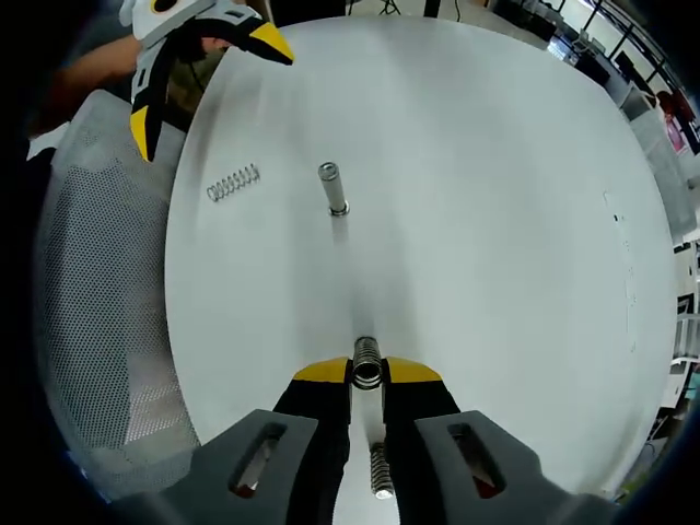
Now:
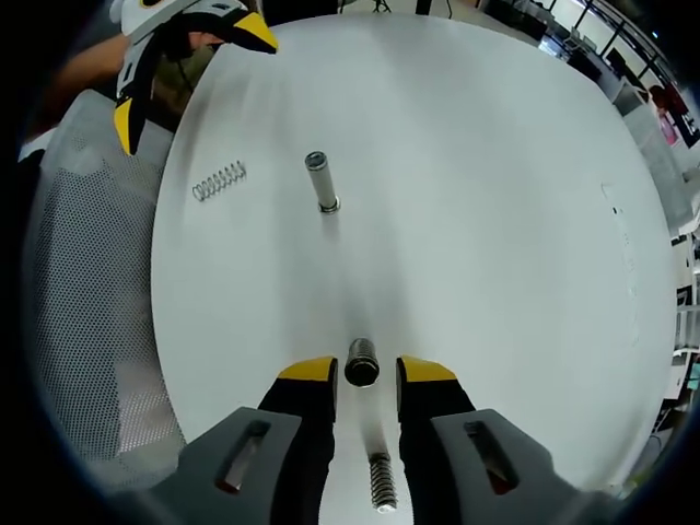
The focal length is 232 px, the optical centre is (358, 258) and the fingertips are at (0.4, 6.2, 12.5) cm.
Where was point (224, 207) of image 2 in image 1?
[239, 208]
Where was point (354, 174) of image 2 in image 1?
[364, 178]
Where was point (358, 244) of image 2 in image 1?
[366, 247]
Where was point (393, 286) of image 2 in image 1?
[399, 287]
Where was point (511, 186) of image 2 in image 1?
[514, 192]
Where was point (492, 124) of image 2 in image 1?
[498, 129]
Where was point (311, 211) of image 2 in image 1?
[322, 214]
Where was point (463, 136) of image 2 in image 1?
[468, 141]
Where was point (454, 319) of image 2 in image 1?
[454, 321]
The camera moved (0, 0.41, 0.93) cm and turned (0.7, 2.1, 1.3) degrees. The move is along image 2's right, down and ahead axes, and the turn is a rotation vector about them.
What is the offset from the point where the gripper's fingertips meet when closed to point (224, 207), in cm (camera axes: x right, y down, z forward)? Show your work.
Match in image 1: (239, 208)
Lens distortion: too large to triangulate
Depth ≈ 17.1 cm
Right of the camera ≈ -11.5 cm
Down from the camera ≈ -4.4 cm
Offset = (right, down, depth) - fingertips = (-11.5, -4.4, 17.1) - (0.4, 6.2, 12.5) = (-11.9, -10.6, 4.6) cm
Between the fingers? no
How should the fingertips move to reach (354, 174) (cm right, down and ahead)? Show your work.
Match in image 1: (364, 178)
Lens distortion: small
With the camera's turn undone = (364, 178) rotated by (-0.7, -2.1, -1.3) degrees = (354, 181)
Disparity in y = 181 - 174 = 7 px, too small to triangulate
Depth ≈ 17.6 cm
Right of the camera ≈ -0.3 cm
Down from the camera ≈ -6.7 cm
Offset = (right, down, depth) - fingertips = (-0.3, -6.7, 17.6) - (0.4, 6.2, 12.5) = (-0.7, -12.9, 5.1) cm
Between the fingers? no
